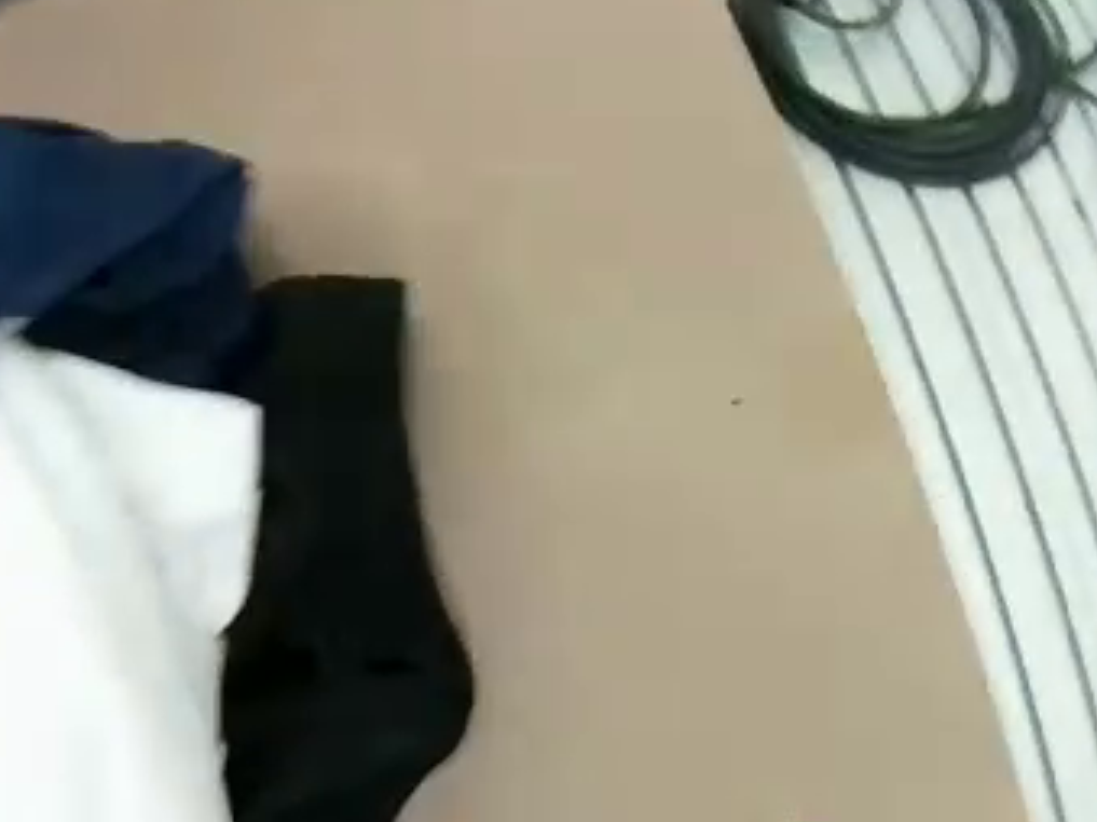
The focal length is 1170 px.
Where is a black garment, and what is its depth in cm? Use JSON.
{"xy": [347, 687], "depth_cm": 31.4}
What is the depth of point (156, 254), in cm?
31.6
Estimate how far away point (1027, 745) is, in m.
0.48
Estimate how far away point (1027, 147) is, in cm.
53.1
